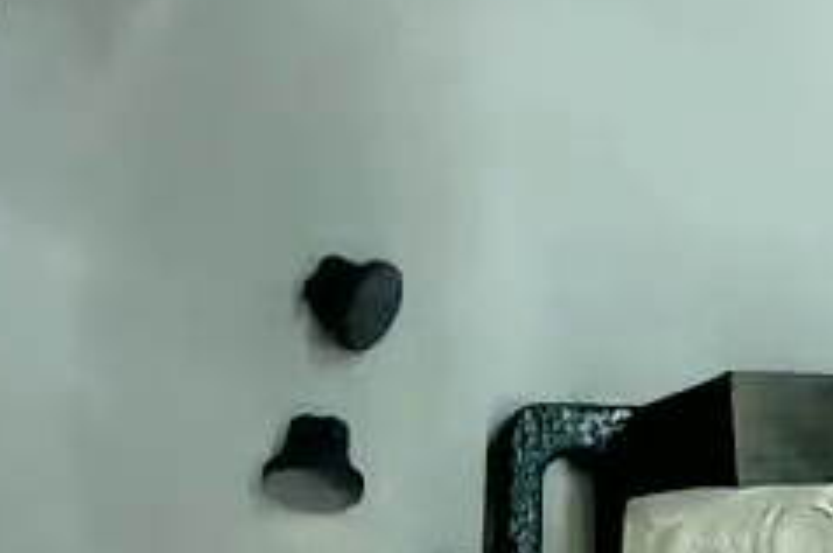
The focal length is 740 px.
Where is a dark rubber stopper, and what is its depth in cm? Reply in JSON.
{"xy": [355, 299], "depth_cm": 14.2}
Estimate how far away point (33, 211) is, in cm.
15.2
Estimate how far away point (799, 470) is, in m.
0.105
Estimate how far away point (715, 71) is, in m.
0.203
